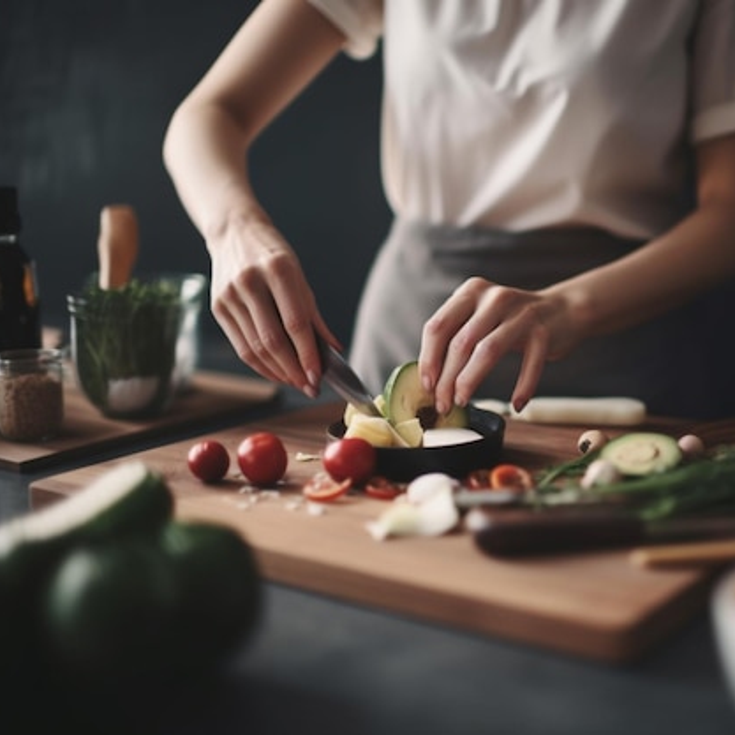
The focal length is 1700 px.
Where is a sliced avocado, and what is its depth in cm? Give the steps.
Position in the image: (642, 453)
Endpoints: (601, 453), (681, 453)
Size in the image = 681 - 601 = 80 px
Real size ≈ 6.1 cm
Distance = focal length × real size / size in the image = 1700 × 6.1 / 80 = 129.6 cm
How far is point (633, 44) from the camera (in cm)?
161.1
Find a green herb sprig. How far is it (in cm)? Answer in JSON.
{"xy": [723, 480], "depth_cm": 121.2}
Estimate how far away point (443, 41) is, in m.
1.66
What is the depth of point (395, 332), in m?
1.79
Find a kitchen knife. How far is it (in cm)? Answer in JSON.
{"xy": [638, 531], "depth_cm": 115.1}
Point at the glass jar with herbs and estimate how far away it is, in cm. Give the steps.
Position in the image: (126, 346)
Endpoints: (126, 418), (131, 279)
Size in the image = √((131 - 126)² + (418 - 279)²) = 139 px
Real size ≈ 12.8 cm
Distance = focal length × real size / size in the image = 1700 × 12.8 / 139 = 156.5 cm
